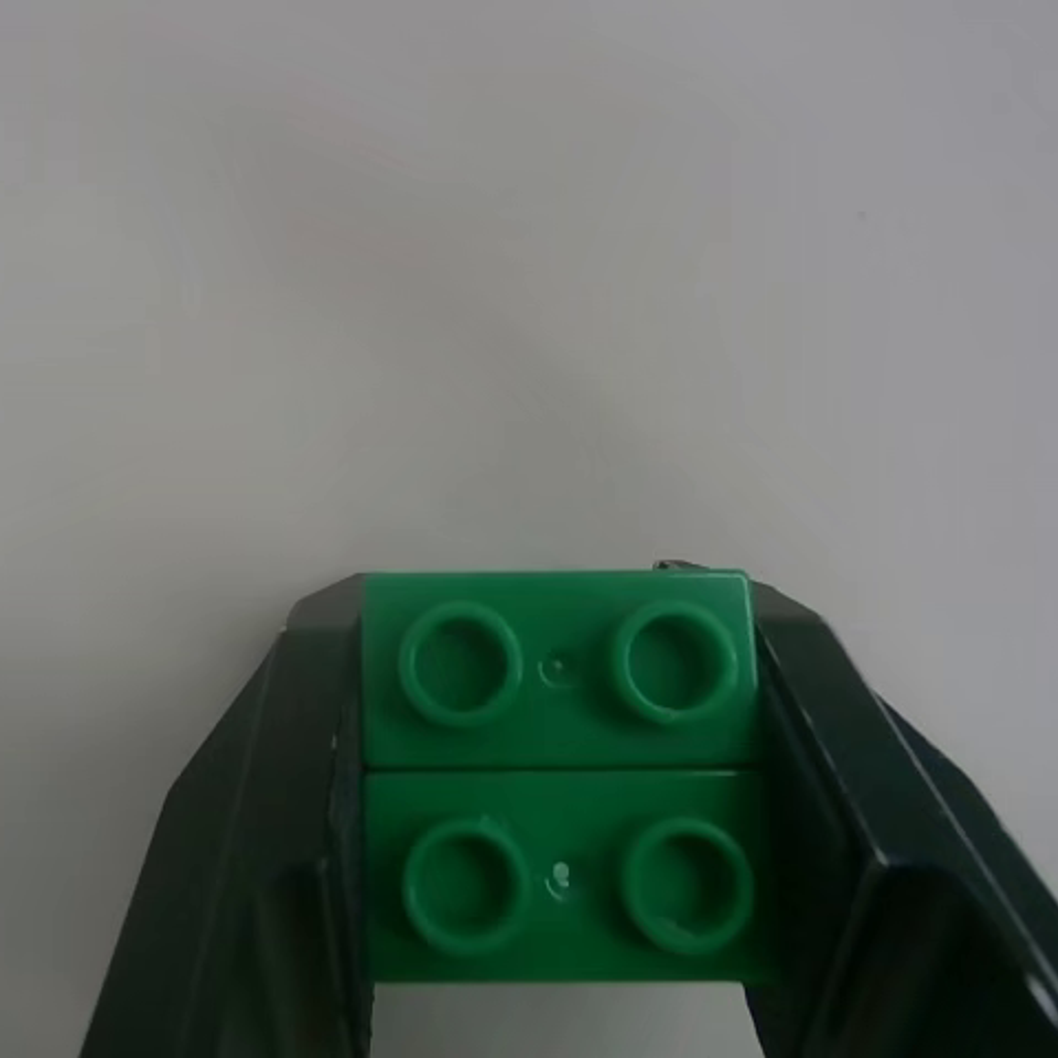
gripper opening for the gripped green cube at 494,671 = 1.6 cm
the gripped green cube at 494,671 estimated length = 3.3 cm
depth at the gripped green cube at 494,671 = 7.4 cm
